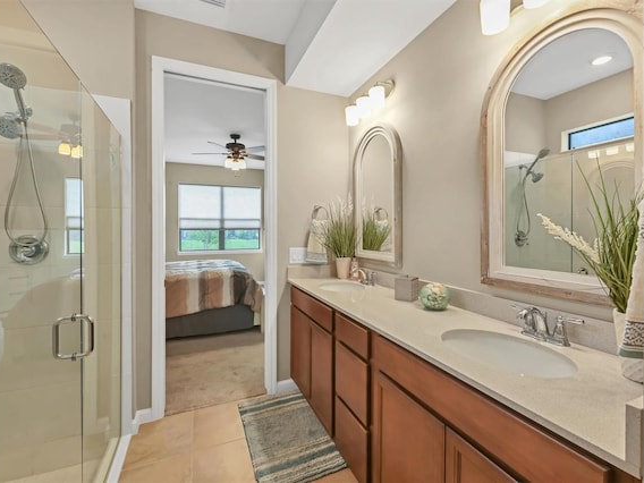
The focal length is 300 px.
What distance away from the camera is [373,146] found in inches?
89.7

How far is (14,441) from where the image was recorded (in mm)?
1138

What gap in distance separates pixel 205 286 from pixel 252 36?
251 centimetres

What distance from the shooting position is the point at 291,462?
1639mm

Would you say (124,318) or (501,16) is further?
(124,318)

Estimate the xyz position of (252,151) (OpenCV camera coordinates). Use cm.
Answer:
(-117, -150, 501)

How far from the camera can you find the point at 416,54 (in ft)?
6.08

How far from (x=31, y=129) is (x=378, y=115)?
6.47 ft

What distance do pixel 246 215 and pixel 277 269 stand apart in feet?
14.5

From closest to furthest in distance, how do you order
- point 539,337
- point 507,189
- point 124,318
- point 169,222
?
point 539,337
point 507,189
point 124,318
point 169,222

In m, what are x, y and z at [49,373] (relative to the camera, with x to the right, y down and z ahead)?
(-1.22, 0.59, 1.33)

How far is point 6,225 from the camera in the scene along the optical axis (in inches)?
45.5

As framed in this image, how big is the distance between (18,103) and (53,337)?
99cm

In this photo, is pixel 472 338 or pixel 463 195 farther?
pixel 463 195

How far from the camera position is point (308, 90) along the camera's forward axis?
2447 millimetres

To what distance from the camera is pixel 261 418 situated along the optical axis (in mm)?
2015

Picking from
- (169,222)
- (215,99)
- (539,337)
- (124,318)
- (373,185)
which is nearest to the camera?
(539,337)

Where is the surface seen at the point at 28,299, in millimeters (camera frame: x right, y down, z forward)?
(-1238, 246, 1247)

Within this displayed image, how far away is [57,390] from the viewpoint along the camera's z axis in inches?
53.0

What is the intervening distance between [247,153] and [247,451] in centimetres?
399

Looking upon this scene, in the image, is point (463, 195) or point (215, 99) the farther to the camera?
point (215, 99)

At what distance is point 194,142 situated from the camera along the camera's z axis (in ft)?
15.1

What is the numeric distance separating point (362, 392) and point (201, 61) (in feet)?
7.71
